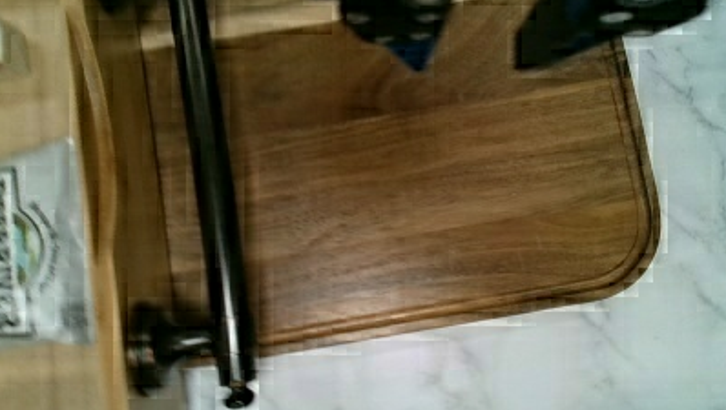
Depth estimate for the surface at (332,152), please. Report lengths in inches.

Roughly 15.3 inches.

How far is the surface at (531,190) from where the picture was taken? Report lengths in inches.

Roughly 15.3 inches.

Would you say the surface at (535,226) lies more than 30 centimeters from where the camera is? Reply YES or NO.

YES.

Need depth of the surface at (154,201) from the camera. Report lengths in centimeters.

Roughly 36.4 centimeters.

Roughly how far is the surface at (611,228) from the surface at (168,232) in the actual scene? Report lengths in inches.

Roughly 11.8 inches.

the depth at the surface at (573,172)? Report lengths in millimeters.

Roughly 389 millimeters.

